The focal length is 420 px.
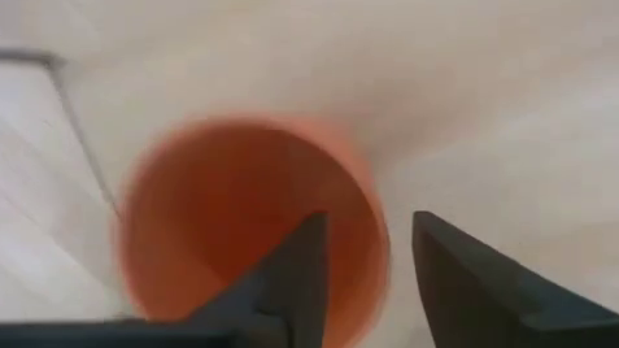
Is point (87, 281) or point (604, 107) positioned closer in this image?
point (604, 107)

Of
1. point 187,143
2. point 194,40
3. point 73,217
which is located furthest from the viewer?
point 73,217

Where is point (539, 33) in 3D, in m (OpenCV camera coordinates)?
(0.103, -0.063, 0.183)

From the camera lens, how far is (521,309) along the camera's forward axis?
5.9cm

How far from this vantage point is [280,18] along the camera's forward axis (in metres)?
0.204

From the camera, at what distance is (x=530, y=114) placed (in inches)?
7.52

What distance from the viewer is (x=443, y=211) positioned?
0.208 meters

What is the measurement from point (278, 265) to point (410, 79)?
0.147m

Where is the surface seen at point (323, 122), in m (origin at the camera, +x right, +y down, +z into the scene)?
(0.007, -0.025, 0.210)

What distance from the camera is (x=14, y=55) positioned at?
0.935 ft

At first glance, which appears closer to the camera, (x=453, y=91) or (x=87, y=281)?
(x=453, y=91)

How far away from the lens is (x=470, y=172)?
201mm

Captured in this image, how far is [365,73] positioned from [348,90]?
1.1cm

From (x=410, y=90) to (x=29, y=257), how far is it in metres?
0.294

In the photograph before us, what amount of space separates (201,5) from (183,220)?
0.384ft

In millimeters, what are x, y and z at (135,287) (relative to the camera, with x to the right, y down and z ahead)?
(-51, 33, 127)

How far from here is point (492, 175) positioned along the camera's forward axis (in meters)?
0.200

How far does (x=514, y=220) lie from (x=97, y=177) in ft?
0.849

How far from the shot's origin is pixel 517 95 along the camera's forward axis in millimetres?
190

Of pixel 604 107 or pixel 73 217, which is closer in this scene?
pixel 604 107

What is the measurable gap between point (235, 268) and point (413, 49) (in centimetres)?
12.5

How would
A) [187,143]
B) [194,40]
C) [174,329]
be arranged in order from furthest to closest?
[194,40] → [187,143] → [174,329]

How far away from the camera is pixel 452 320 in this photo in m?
0.081
